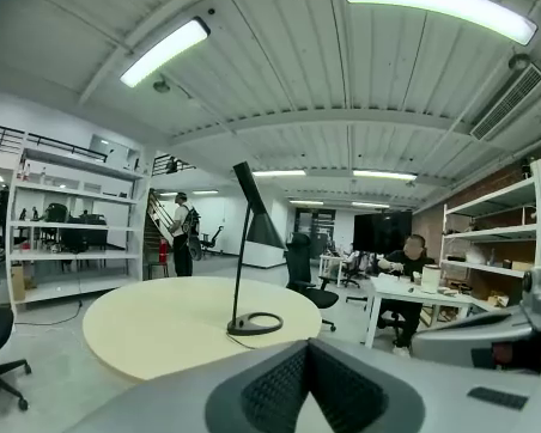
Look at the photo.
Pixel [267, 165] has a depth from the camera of 4.70 m.
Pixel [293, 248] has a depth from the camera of 2.09 m.
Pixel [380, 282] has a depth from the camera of 1.35 m.
